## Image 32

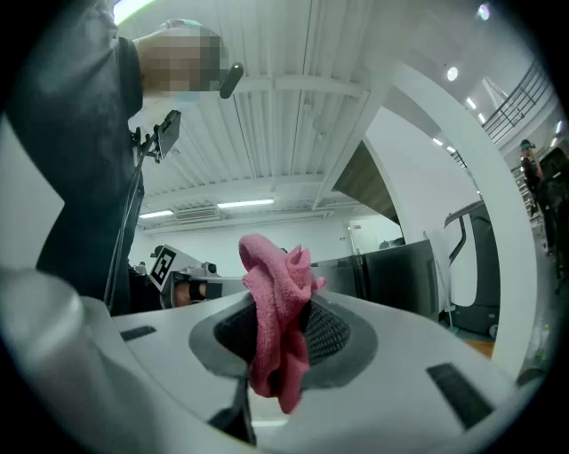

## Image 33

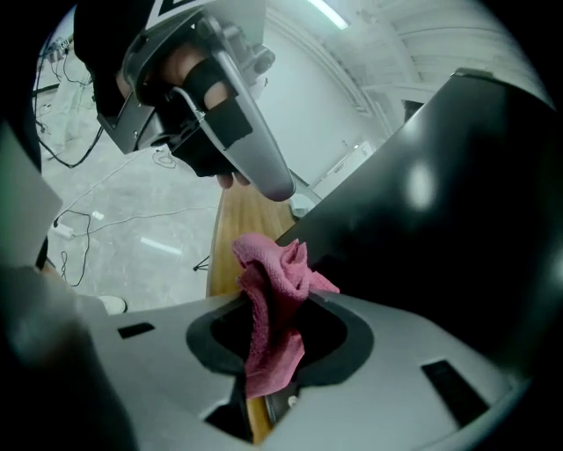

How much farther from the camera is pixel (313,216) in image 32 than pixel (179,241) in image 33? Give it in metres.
2.87
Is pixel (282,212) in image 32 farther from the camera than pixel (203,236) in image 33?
Yes
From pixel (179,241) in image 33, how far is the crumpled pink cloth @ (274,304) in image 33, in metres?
1.17
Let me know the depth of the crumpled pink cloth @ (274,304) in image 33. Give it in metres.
0.08
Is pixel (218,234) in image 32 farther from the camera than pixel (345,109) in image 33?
Yes
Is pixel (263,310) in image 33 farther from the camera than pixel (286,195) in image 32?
No
